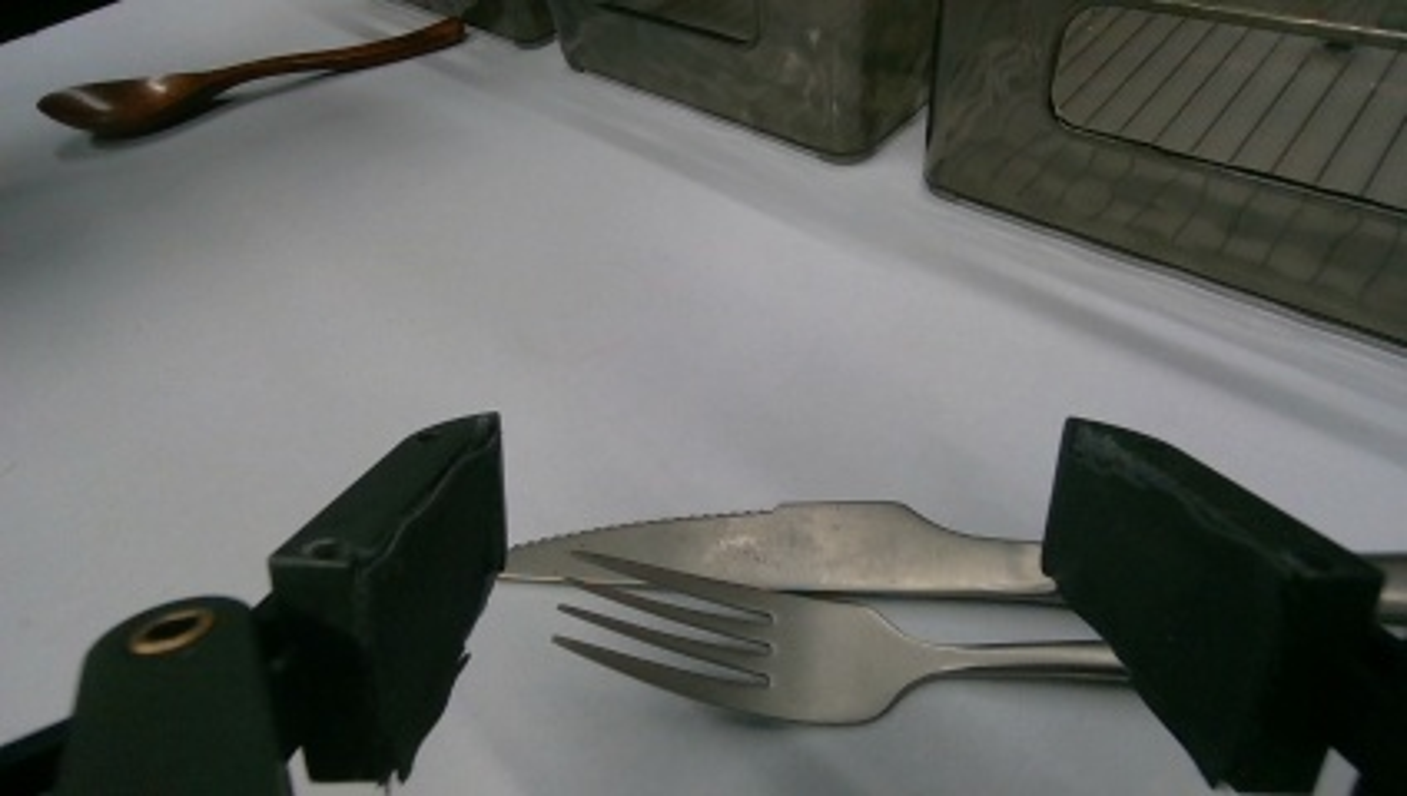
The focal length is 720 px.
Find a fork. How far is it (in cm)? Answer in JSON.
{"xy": [827, 664], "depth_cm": 13.1}
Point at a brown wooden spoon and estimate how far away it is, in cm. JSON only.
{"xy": [121, 107], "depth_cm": 31.1}
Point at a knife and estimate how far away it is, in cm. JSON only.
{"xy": [834, 548], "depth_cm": 14.5}
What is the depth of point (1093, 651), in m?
0.124
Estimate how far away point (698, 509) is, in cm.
15.7
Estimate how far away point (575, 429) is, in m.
0.176
